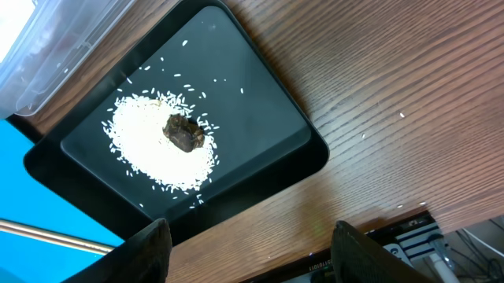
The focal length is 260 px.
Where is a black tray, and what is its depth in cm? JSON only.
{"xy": [272, 150], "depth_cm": 28.6}
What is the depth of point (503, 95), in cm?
24.3
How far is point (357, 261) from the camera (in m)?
0.073
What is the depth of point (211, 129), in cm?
27.4
